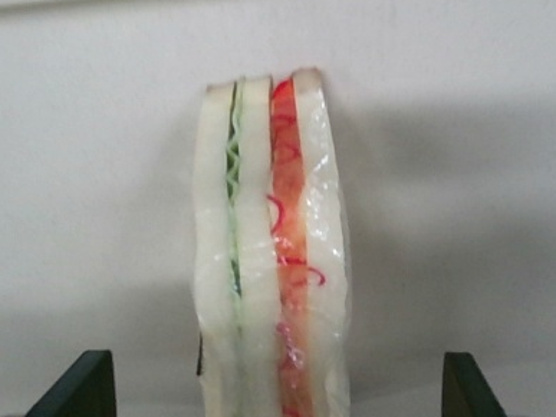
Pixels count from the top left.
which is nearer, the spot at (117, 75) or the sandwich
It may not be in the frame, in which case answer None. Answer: sandwich
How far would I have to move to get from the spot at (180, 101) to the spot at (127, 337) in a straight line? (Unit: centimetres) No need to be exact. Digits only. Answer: 11
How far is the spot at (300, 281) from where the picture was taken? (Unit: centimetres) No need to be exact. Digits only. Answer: 17
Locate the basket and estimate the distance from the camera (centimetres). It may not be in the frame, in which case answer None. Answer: None
